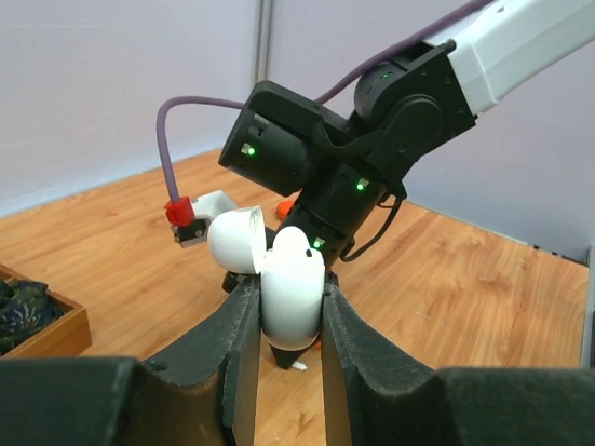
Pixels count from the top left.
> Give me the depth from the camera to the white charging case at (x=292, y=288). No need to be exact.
5 inches
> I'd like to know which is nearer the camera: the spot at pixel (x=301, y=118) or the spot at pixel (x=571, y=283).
The spot at pixel (x=301, y=118)
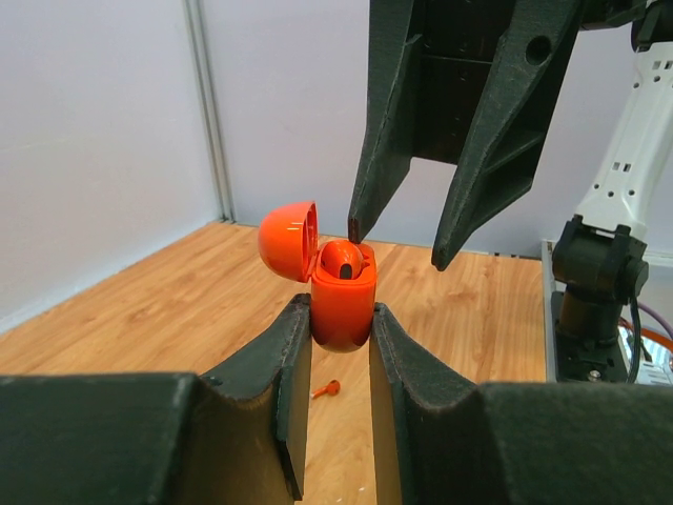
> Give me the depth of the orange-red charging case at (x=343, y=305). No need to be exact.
5 inches
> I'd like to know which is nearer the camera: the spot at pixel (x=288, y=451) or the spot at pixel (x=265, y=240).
The spot at pixel (x=288, y=451)
